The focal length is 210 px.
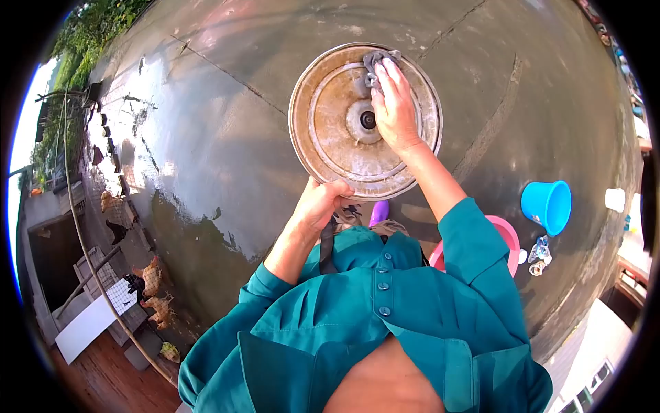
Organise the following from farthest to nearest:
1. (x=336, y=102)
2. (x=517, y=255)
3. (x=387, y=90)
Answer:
(x=517, y=255) → (x=336, y=102) → (x=387, y=90)

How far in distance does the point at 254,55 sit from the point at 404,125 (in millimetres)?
1383

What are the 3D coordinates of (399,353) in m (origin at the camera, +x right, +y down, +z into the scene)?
(0.060, 0.139, 0.155)

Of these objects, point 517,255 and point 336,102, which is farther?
point 517,255

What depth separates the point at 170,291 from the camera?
1621mm

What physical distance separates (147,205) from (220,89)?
1.261 meters

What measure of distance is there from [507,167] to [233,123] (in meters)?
1.811

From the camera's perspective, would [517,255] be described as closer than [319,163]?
No

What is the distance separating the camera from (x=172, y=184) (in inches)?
51.88

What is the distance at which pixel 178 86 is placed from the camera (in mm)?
1195

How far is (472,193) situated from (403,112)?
1.125 m

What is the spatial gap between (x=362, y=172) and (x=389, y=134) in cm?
8.3

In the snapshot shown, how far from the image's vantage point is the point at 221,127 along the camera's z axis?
121.9 centimetres

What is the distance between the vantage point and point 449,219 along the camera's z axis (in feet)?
0.916

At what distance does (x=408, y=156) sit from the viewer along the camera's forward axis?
0.292 metres

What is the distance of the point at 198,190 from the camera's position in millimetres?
1311

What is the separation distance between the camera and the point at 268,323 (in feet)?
0.644

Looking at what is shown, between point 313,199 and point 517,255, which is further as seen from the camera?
point 517,255

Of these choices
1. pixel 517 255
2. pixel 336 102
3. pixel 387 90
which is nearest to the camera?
pixel 387 90

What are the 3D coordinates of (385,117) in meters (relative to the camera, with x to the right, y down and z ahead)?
(0.073, -0.125, 0.282)

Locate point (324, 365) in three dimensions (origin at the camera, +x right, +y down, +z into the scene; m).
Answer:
(-0.008, 0.119, 0.123)

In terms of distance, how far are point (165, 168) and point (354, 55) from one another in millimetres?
1767

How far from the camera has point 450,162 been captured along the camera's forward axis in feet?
3.540
